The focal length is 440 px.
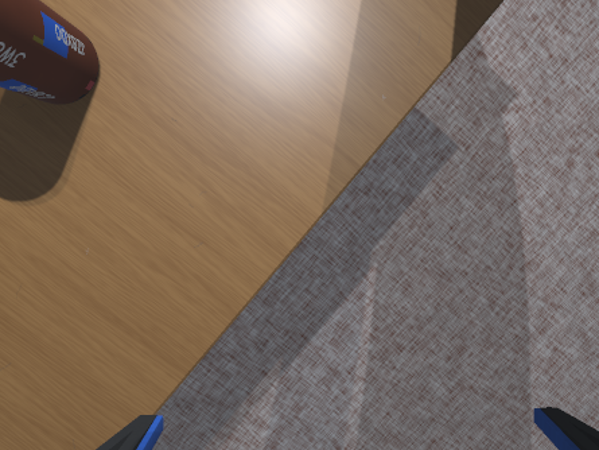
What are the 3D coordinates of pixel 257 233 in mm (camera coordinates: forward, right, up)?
(317, -30, -6)

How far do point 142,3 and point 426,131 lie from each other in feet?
3.08

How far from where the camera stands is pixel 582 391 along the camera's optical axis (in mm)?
1223

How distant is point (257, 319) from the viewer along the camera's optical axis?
115.7 centimetres

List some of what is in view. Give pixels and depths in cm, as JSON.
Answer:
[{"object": "can", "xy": [22, 39], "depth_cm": 21.1}]

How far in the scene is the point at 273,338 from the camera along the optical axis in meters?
1.16

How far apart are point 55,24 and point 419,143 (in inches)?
39.26

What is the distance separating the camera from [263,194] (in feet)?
1.03

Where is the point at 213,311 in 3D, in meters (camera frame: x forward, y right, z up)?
(0.321, -0.062, -0.062)

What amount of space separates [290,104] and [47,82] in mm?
147

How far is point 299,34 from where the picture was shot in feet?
1.00

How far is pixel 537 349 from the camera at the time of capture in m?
1.20

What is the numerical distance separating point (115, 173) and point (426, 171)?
3.124 feet

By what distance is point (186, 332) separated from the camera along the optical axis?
322 millimetres

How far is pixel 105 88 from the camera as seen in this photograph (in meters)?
0.30
